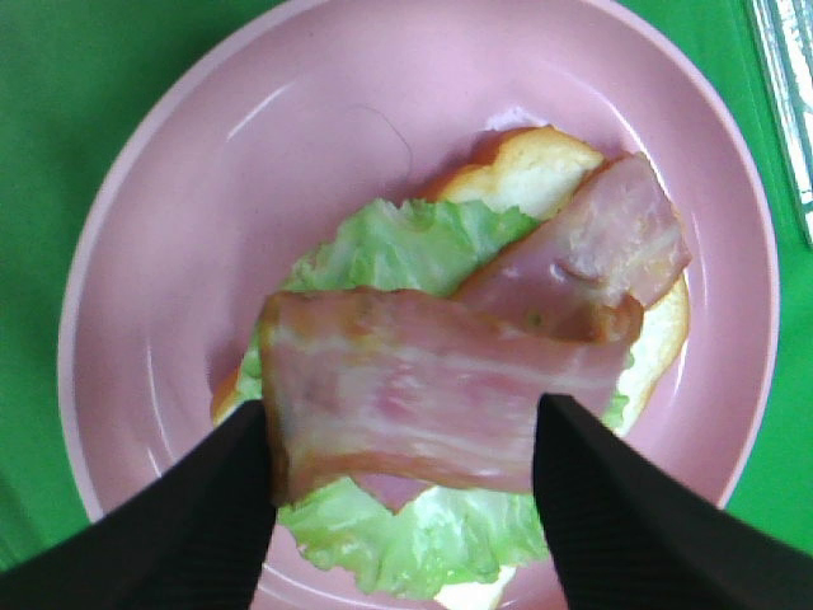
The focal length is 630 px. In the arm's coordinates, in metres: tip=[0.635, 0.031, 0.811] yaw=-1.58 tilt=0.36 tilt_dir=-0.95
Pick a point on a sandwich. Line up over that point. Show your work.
Sandwich: at (408, 346)
Spot straight below the gripper: (403, 441)
Gap right in the picture ≈ 0.002 m
Gap up in the picture ≈ 0.018 m
Picture right, in the arm's axes = (cos(yaw), sin(yaw)) = (cos(-1.58), sin(-1.58)) = (-0.009, -1.000)
Picture up, in the arm's axes = (-sin(yaw), cos(yaw)) = (1.000, -0.009)
Move = gap right × picture right + gap up × picture up = 0.002 × (-0.009, -1.000) + 0.018 × (1.000, -0.009) = (0.018, -0.002) m
Target = tip + move = (0.635, 0.031) + (0.018, -0.002) = (0.653, 0.029) m
Distance to move = √(0.018² + (-0.002)²) = 0.018 m
Lined up before moving (within 0.02 m)? 0.018 < 0.02, so yes
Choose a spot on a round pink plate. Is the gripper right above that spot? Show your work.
Round pink plate: at (332, 107)
Spot straight below the gripper: (403, 441)
Gap right in the picture ≈ 0.001 m
Gap up in the picture ≈ 0.070 m
Picture right, in the arm's axes = (cos(yaw), sin(yaw)) = (cos(-1.58), sin(-1.58)) = (-0.009, -1.000)
Picture up, in the arm's axes = (-sin(yaw), cos(yaw)) = (1.000, -0.009)
Move = gap right × picture right + gap up × picture up = 0.001 × (-0.009, -1.000) + 0.070 × (1.000, -0.009) = (0.070, -0.002) m
Target = tip + move = (0.635, 0.031) + (0.070, -0.002) = (0.705, 0.029) m
Distance to move = √(0.070² + (-0.002)²) = 0.070 m
Lined up (within 0.02 m)? 0.070 ≥ 0.02, so no
